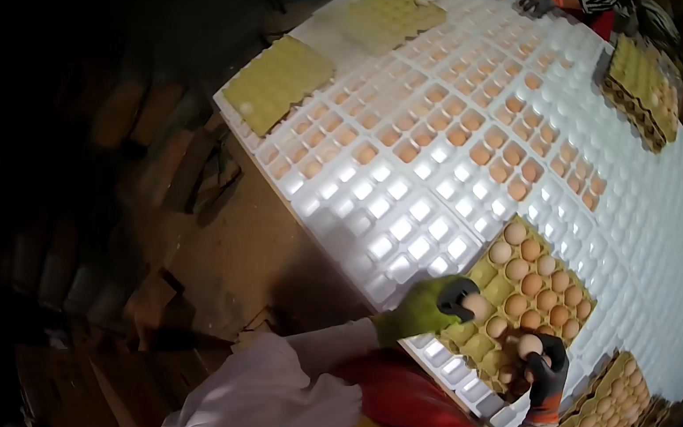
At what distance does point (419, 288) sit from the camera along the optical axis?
1.236 feet

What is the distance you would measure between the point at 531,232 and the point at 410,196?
0.891 feet

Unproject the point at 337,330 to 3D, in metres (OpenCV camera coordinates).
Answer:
(-0.005, 0.171, 0.370)

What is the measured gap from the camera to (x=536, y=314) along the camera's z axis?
390mm

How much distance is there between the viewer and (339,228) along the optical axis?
0.586 metres

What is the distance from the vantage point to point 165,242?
5.943 ft

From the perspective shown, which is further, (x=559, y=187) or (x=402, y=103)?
(x=402, y=103)

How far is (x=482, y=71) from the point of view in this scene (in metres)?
0.575

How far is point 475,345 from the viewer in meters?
0.425

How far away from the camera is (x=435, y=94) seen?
0.629 m

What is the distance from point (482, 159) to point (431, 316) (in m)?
0.374

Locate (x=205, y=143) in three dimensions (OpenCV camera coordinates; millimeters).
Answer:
(-729, -361, 1280)

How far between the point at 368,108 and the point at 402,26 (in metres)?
0.306

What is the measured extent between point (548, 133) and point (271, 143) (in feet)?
2.380

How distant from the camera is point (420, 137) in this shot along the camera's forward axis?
1.976 ft

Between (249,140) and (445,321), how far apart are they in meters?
0.657

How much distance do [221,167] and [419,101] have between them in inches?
51.55

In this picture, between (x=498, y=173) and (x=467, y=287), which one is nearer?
(x=467, y=287)

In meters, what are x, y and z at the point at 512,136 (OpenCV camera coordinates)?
(0.396, -0.166, 0.515)

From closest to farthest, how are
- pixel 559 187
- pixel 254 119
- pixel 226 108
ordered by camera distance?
pixel 559 187 < pixel 254 119 < pixel 226 108

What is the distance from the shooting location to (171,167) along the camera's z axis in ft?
3.768

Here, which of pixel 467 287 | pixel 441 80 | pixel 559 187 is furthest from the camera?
pixel 441 80

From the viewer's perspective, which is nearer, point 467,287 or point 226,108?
point 467,287
